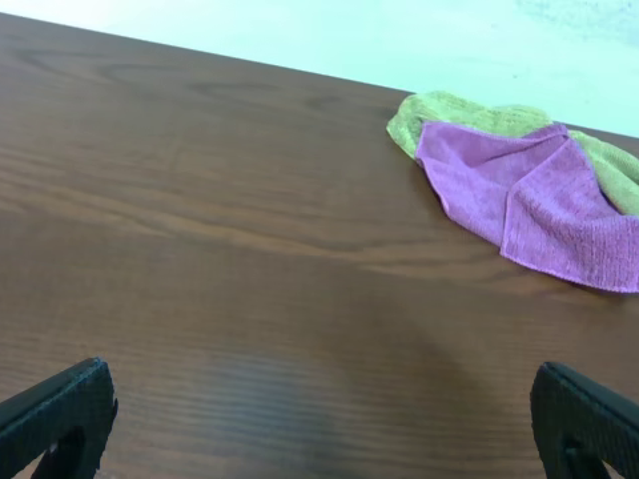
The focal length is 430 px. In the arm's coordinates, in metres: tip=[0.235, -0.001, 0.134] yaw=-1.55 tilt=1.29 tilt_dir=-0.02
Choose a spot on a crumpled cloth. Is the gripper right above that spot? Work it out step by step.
Crumpled cloth: pixel (549, 200)
Spot straight below the gripper: below the picture
Gap right in the picture ≈ 0.218 m
Gap up in the picture ≈ 0.260 m
Picture right, in the arm's axes = (cos(yaw), sin(yaw)) = (cos(-1.55), sin(-1.55)) = (0.021, -1.000)
Picture up, in the arm's axes = (-sin(yaw), cos(yaw)) = (1.000, 0.021)
Move = gap right × picture right + gap up × picture up = 0.218 × (0.021, -1.000) + 0.260 × (1.000, 0.021) = (0.265, -0.213) m
Goal = tip + move = (0.235, -0.001) + (0.265, -0.213) = (0.500, -0.214) m
Length of the move = √(0.265² + (-0.213)²) = 0.340 m
Lined up (within 0.02 m)? 0.340 ≥ 0.02, so no
